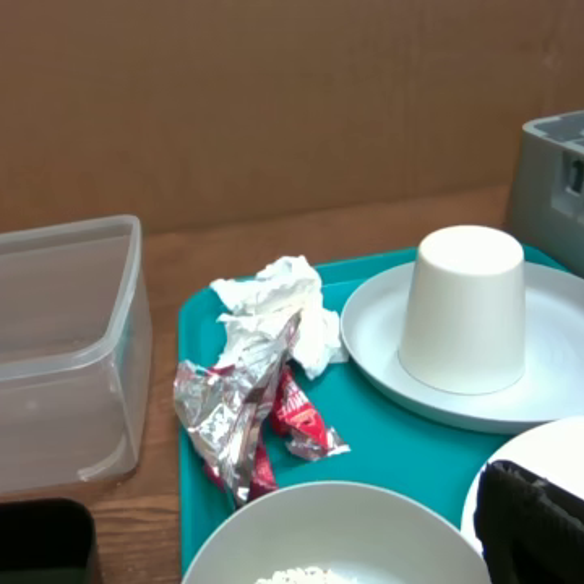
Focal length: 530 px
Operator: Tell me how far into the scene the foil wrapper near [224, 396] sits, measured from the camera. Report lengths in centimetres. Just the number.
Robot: 29.2
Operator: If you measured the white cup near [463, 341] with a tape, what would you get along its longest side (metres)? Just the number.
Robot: 0.102
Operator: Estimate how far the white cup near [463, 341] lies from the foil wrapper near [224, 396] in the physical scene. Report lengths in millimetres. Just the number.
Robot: 142
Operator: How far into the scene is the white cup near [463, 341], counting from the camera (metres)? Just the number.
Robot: 0.305
